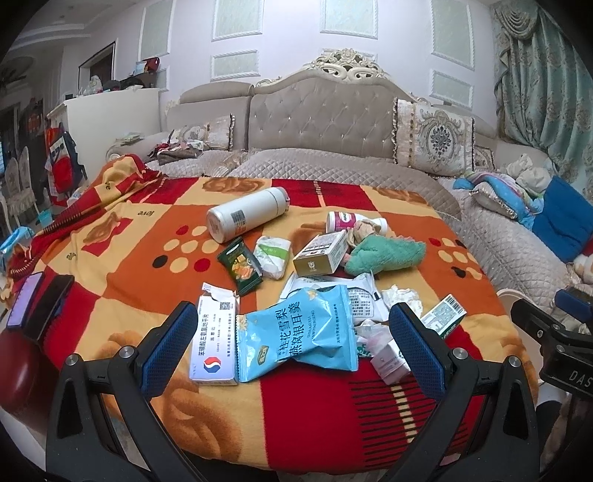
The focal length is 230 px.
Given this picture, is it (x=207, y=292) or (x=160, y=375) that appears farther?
(x=207, y=292)

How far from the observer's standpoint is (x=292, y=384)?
19.2cm

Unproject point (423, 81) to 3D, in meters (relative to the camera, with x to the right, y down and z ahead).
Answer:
(1.113, -1.370, 1.352)

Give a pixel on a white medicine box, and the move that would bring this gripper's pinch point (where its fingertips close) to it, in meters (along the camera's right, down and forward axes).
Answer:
[213,340], offset (-0.082, 0.066, 0.078)

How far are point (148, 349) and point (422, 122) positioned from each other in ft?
5.656

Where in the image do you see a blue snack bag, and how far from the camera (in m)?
[300, 329], 0.204 m

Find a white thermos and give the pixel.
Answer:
(246, 214)

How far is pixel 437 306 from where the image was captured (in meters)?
0.209

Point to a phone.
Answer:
[27,303]

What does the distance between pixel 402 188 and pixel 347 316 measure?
1.097m

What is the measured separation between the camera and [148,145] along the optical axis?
1.407 metres

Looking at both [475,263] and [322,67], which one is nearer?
[475,263]

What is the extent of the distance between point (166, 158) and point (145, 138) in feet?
1.777

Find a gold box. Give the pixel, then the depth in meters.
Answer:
(320,254), 0.281 meters

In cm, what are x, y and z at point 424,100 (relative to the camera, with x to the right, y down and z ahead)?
(110.5, -119.9, 142.2)

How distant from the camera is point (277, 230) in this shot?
43.1 centimetres

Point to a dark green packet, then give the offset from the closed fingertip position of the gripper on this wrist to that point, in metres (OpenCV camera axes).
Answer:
(239, 265), offset (-0.074, -0.002, 0.177)

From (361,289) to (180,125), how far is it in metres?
2.105

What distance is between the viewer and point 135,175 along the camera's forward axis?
0.639 m

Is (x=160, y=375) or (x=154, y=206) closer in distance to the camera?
(x=160, y=375)

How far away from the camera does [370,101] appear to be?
1357mm

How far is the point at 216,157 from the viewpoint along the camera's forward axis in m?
1.405

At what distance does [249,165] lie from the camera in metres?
1.236
